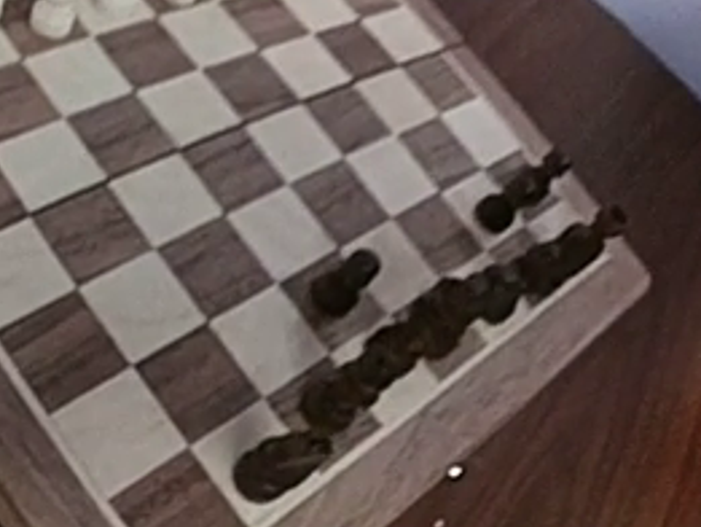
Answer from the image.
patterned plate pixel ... not in the image
